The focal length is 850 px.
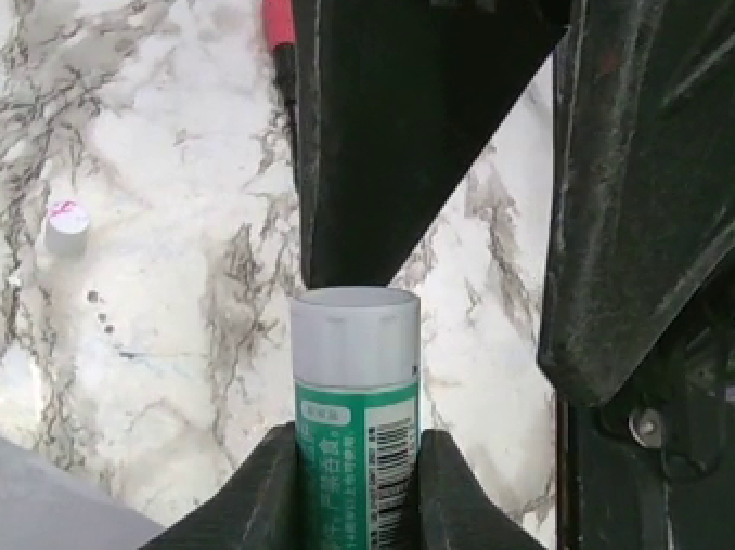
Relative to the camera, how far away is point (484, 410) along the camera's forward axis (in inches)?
19.39

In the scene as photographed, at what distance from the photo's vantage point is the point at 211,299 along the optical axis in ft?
1.51

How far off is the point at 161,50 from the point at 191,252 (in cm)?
14.8

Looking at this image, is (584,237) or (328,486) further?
(328,486)

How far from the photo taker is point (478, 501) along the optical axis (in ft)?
0.35

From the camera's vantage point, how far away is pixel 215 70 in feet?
1.81

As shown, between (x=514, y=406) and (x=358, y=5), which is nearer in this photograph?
(x=358, y=5)

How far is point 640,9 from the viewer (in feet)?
0.30

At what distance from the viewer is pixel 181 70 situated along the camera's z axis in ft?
1.78

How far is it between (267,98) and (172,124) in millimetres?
70

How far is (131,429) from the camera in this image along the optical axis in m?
0.41

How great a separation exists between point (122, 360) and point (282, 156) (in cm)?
17.6

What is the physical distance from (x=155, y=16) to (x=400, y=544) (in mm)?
496

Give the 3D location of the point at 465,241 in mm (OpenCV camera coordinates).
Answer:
(64, -21, 559)

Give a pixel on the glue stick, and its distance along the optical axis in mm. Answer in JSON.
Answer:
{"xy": [358, 429], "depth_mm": 122}

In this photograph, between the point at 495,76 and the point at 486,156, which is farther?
the point at 486,156

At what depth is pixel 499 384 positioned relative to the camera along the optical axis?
50.8 centimetres

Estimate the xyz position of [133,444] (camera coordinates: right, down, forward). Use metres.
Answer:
(-0.111, 0.081, 0.402)
